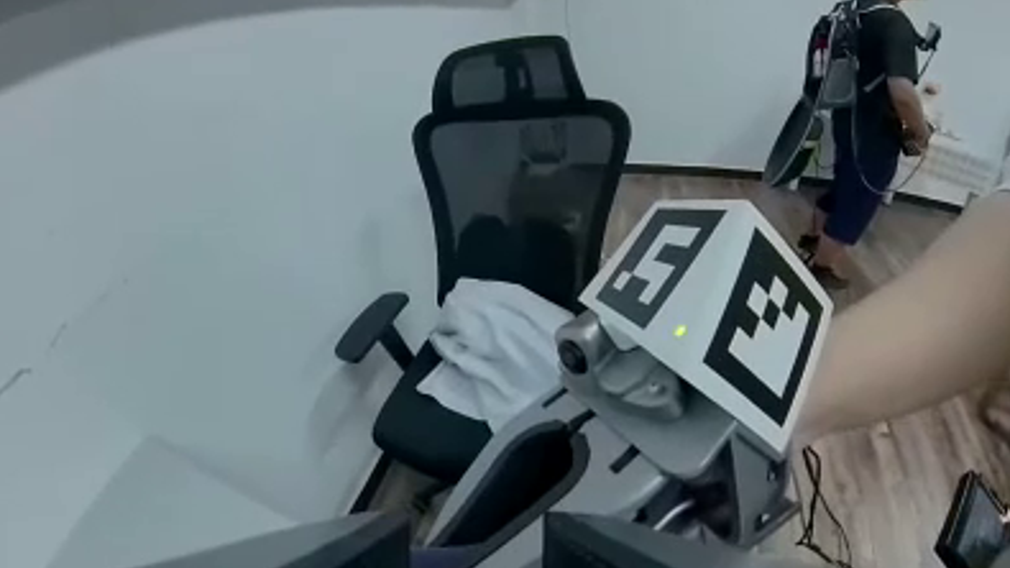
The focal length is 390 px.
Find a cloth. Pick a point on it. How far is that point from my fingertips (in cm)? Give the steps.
Where the fingertips would meet: pixel (505, 512), depth ≈ 11.0 cm
Cloth: pixel (492, 333), depth ≈ 90.5 cm
Ahead = object depth - fingertip depth = 90.5 - 11.0 = 79.5 cm
Right of the fingertips ≈ 2.4 cm
Down from the fingertips ≈ -5.4 cm
Total distance = √(ahead² + right² + down²) = √(79.5² + 2.4² + (-5.4)²) = 79.7 cm
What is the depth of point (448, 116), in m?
0.850
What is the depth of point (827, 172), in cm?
226.6
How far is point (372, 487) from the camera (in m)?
1.204
